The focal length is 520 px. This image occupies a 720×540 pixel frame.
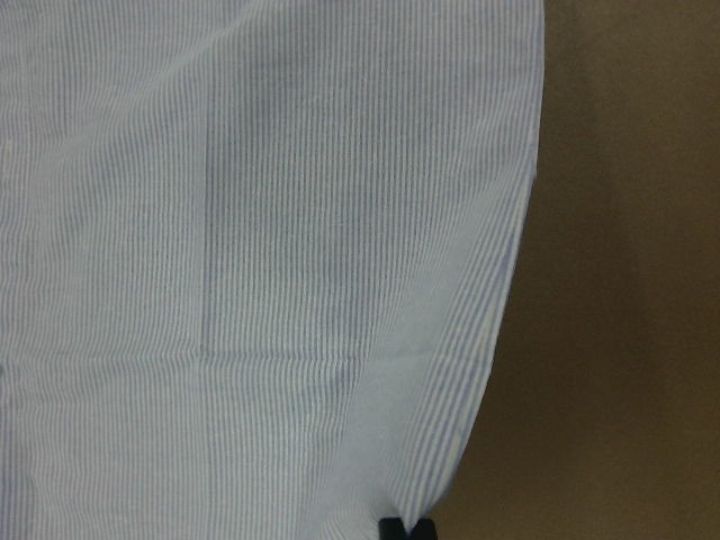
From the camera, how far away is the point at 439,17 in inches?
8.89

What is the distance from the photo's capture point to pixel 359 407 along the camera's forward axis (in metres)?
0.214

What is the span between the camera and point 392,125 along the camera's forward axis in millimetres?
229

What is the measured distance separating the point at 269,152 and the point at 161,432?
0.463ft

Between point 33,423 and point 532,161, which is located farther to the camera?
point 33,423

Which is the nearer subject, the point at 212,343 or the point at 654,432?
the point at 654,432

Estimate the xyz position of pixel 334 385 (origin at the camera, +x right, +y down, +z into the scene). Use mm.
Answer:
(-12, 52, 232)

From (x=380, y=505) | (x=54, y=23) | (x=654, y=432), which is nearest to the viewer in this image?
(x=380, y=505)

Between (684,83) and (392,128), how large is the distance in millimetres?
121

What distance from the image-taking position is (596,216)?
0.216 m

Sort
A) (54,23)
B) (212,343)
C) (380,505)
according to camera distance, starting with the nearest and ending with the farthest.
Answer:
(380,505) < (212,343) < (54,23)

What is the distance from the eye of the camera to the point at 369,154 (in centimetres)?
23.0

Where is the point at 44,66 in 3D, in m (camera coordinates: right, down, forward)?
(-0.160, -0.102, 0.261)

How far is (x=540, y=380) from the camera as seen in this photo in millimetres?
219

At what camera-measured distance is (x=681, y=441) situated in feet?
0.684

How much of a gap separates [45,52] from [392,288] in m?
0.212

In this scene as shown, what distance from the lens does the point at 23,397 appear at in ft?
0.854

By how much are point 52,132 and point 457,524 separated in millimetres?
266

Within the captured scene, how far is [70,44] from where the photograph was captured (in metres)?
0.259

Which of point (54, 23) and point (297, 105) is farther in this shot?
point (54, 23)

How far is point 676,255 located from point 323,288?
0.147 m

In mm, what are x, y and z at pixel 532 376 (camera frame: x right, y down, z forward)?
(72, 46, 219)

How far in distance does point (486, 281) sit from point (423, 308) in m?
0.027
